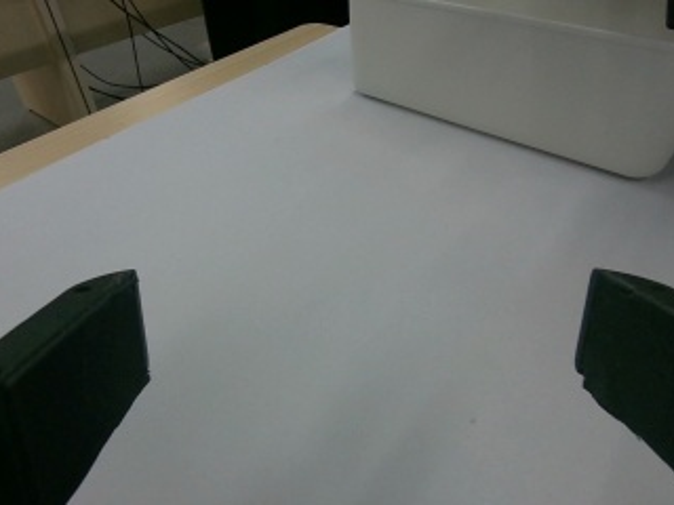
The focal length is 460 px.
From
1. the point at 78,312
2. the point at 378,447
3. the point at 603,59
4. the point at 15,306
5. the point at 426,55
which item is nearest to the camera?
the point at 78,312

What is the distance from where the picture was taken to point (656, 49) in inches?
10.76

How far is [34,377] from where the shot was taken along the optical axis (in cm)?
5.9

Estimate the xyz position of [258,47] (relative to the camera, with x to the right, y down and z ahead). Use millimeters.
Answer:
(-103, -266, 589)

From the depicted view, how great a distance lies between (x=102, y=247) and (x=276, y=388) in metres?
0.154

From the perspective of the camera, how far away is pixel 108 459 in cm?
18.6

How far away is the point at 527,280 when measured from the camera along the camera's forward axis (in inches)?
10.46

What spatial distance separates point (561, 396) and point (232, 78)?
18.20 inches

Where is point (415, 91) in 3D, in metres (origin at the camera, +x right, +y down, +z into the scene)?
(0.067, -0.137, 0.390)

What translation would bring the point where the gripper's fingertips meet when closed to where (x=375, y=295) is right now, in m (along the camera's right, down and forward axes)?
(0.015, 0.017, 0.143)

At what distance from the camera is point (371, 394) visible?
0.211 m

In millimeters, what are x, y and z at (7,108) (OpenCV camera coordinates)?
(-1413, -619, 1906)

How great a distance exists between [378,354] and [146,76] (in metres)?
2.088

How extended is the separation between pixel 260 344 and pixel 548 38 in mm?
270

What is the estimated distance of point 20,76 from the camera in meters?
1.758

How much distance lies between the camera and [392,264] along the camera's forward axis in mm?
276

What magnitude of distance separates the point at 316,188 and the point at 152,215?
0.379 feet

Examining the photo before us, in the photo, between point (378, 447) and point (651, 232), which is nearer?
point (378, 447)

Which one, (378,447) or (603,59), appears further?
(603,59)

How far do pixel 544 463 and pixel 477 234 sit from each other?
0.145 metres

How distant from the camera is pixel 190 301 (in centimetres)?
25.1

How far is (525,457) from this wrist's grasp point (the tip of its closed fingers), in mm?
131

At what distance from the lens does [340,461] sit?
0.619 ft

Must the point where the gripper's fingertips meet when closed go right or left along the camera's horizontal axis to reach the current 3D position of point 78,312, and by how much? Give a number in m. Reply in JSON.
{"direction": "left", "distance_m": 0.047}

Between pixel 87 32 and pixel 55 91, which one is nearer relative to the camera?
pixel 87 32

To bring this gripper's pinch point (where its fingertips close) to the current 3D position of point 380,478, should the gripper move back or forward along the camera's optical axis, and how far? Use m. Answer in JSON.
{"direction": "forward", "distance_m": 0.070}

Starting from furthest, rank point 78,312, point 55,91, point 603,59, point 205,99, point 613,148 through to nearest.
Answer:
point 55,91
point 205,99
point 613,148
point 603,59
point 78,312
